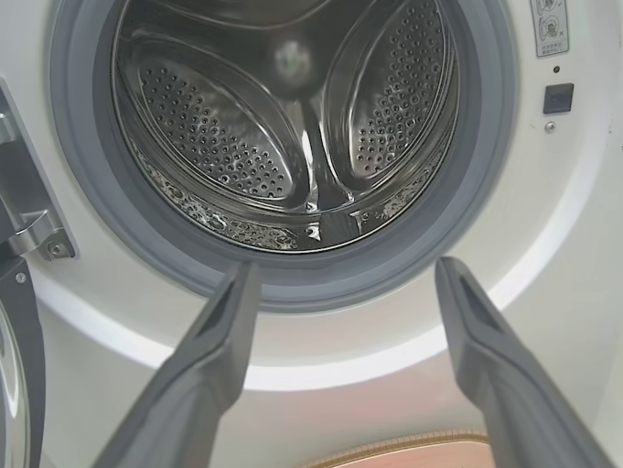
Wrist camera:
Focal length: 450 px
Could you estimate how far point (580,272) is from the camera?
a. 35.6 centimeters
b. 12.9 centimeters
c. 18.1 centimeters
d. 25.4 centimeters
a
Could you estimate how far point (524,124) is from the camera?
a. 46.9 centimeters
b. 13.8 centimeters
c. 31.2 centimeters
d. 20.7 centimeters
c
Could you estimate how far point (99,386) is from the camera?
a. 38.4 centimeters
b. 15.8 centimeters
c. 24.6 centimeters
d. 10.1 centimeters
a
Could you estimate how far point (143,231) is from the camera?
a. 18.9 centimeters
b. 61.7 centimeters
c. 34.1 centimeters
c
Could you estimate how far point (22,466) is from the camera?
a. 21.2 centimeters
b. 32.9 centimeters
a
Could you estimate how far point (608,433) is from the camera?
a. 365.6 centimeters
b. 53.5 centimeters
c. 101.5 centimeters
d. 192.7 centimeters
b
